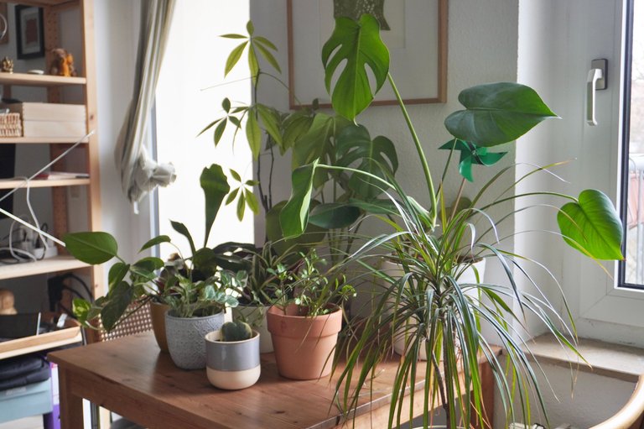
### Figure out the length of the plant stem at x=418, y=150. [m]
0.31 meters.

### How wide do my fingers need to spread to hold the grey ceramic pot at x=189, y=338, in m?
0.12 meters.

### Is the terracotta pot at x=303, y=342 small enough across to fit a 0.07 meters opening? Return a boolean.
False

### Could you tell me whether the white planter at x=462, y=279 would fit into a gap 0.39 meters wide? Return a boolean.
True

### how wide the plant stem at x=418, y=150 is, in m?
0.01 meters.

